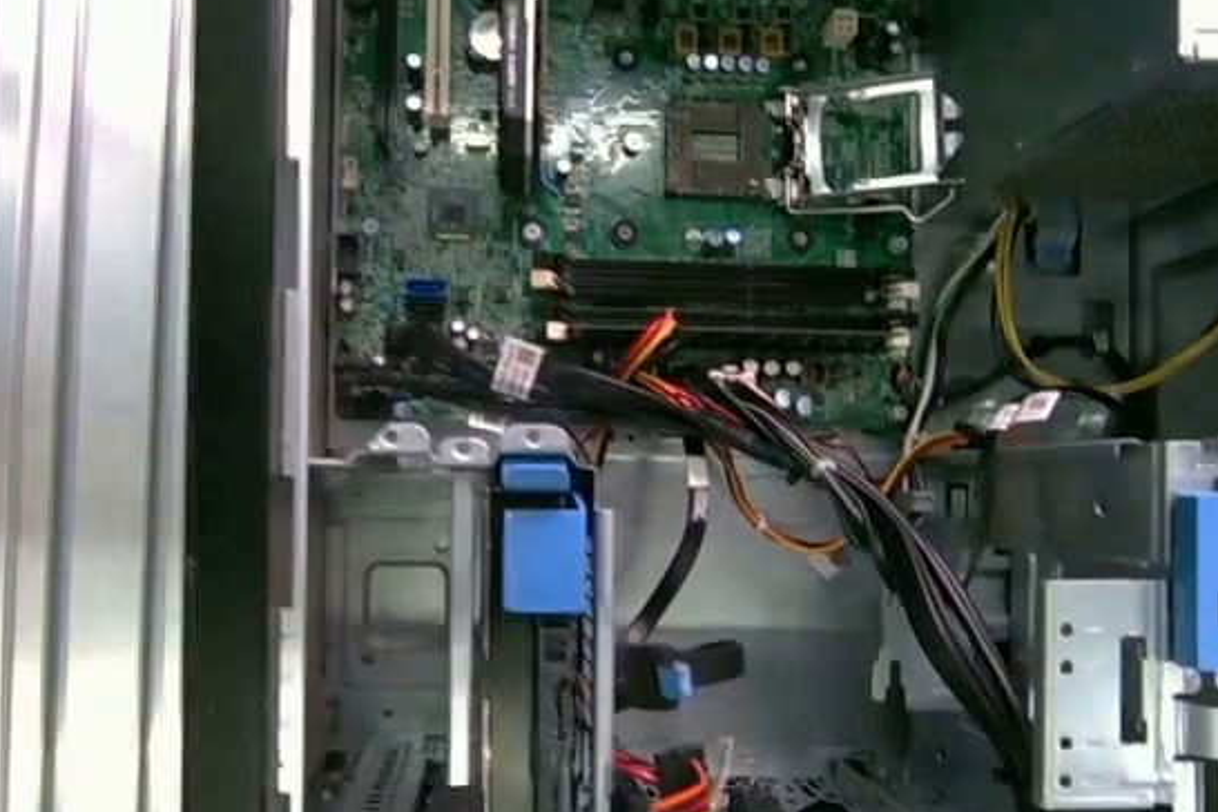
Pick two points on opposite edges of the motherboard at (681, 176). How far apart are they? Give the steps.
True span ~ 22.1 cm
Edges: (339, 171), (868, 179)
Span in the image = sqrt((868 - 339)**2 + (179 - 171)**2) = 529 px
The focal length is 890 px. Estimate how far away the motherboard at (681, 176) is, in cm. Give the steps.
Distance from the camera = focal length * true span / span in the image = 890 * 22.1 / 529 = 37.2 cm
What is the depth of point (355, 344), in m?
0.36
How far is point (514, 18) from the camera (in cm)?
29.8
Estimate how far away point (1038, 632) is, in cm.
23.5
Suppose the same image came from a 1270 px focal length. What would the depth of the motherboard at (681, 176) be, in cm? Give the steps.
Distance from the camera = focal length * true span / span in the image = 1270 * 22.1 / 529 = 53.1 cm
